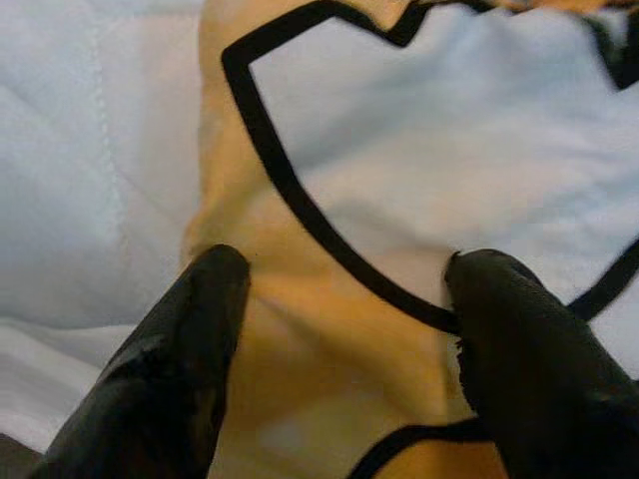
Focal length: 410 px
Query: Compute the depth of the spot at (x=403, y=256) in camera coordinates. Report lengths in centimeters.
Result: 10 centimeters
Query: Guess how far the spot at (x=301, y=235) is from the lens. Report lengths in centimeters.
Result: 10 centimeters
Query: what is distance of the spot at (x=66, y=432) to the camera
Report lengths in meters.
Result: 0.06 meters
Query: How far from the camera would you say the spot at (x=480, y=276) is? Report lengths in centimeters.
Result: 9 centimeters
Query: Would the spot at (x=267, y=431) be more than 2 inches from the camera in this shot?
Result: yes
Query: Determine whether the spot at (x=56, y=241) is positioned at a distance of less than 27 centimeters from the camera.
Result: yes
